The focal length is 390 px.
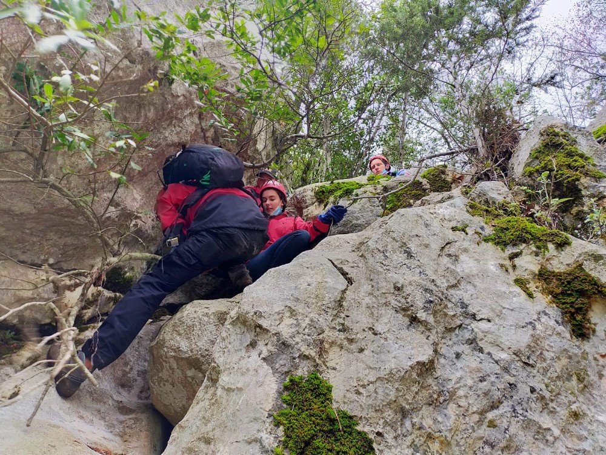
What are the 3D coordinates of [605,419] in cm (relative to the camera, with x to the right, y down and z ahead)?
(210, 133, 272)

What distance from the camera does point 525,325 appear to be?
3.02 m

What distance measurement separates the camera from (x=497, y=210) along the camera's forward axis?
14.0 ft

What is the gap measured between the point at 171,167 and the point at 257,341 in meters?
2.68

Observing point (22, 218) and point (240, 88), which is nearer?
point (22, 218)

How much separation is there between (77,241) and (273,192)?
2.75 m

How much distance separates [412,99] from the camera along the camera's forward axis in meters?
12.1

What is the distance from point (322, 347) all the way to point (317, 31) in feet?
17.0

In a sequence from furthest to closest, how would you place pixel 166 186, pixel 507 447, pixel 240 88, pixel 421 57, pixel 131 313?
pixel 421 57
pixel 240 88
pixel 166 186
pixel 131 313
pixel 507 447

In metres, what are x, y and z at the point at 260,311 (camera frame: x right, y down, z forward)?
(-0.35, 0.70, 3.26)

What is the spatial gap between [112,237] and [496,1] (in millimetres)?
11254

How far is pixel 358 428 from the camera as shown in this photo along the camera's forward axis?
263 cm

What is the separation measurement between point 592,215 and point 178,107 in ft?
18.0

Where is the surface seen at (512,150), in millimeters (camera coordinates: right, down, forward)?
(3147, -1149, 5883)

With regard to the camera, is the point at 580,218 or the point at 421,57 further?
the point at 421,57

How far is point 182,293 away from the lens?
562 cm

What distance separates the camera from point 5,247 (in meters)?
4.79

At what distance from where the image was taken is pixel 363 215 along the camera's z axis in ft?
18.8

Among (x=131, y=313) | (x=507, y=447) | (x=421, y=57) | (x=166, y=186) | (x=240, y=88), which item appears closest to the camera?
(x=507, y=447)

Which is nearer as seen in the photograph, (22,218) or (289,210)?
(22,218)

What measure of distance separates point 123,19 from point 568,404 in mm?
5207

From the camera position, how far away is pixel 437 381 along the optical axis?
2.86 meters

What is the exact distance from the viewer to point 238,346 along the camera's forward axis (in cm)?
321
